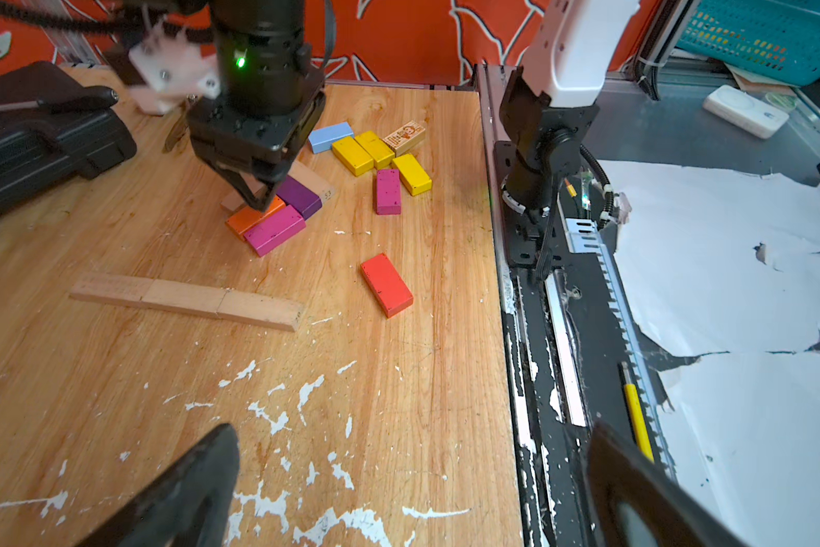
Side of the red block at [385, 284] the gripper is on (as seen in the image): right
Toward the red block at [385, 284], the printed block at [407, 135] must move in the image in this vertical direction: down.
